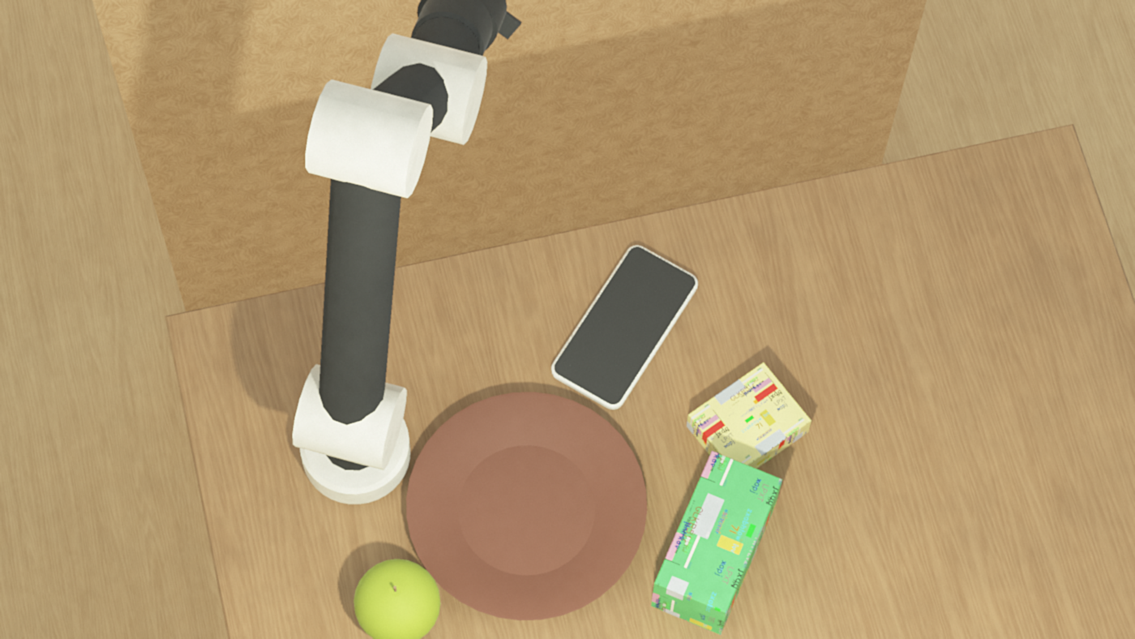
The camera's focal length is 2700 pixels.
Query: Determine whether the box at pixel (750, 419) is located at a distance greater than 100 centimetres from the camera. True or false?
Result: True
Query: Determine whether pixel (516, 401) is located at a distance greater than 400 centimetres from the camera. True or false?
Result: False
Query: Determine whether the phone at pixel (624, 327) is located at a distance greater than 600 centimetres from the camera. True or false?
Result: False
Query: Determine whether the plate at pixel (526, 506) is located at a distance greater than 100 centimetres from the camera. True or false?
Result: True
